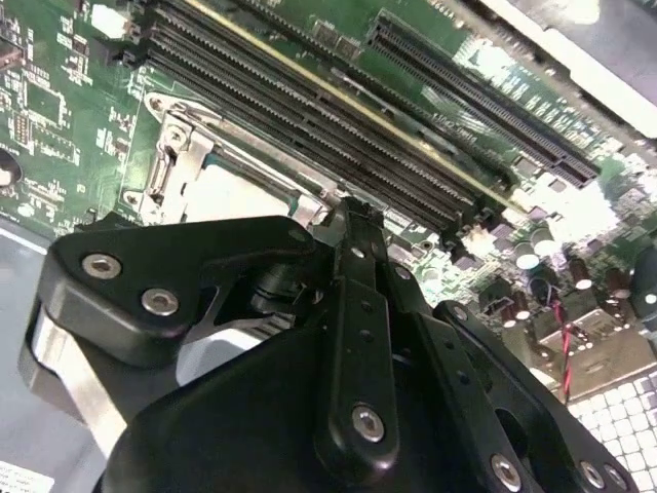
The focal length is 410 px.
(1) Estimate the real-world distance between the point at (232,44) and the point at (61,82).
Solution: Approx. 8 cm
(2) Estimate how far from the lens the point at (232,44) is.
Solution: Approx. 14 cm
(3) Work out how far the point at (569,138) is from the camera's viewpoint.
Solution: Approx. 14 cm
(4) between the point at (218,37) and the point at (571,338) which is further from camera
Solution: The point at (571,338)
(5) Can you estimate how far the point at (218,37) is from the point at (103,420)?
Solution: Approx. 12 cm
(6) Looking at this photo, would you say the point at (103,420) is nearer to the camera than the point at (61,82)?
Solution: Yes
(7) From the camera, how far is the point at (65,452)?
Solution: Approx. 18 cm
